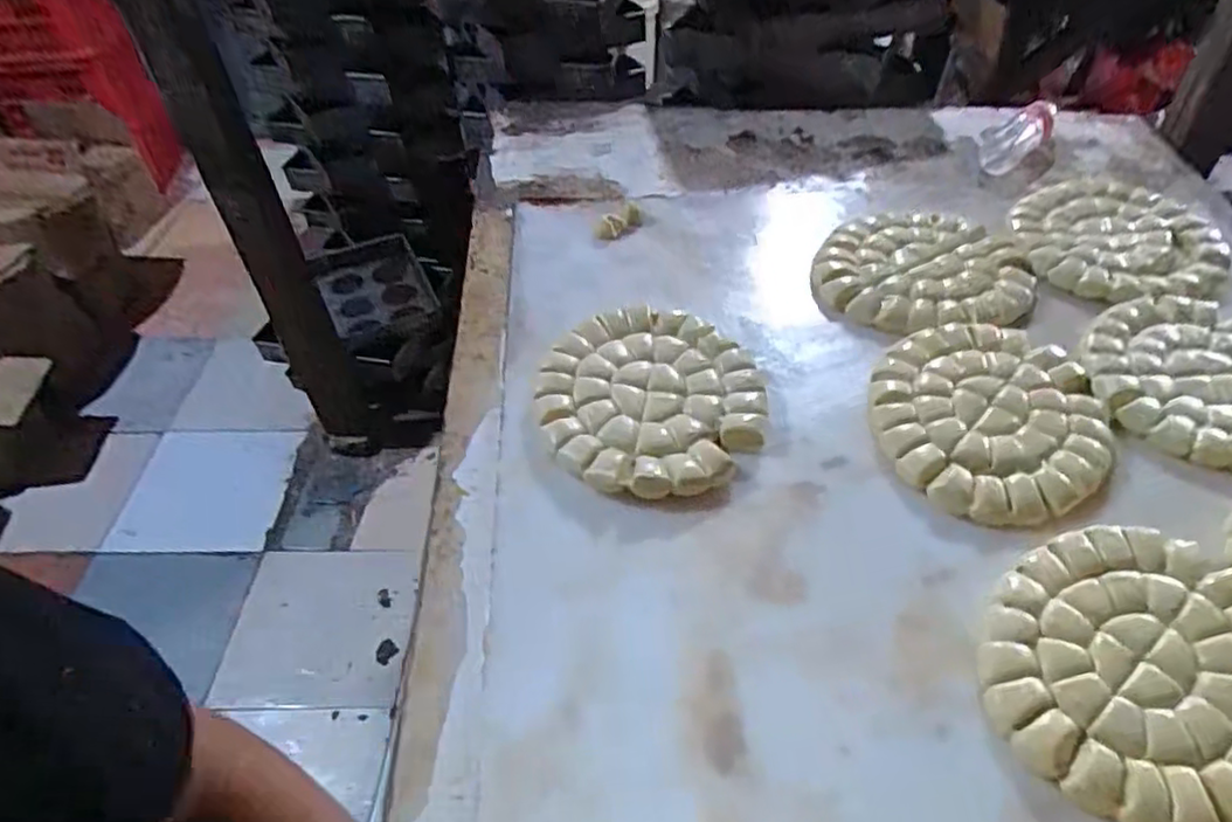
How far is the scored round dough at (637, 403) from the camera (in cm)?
89.4
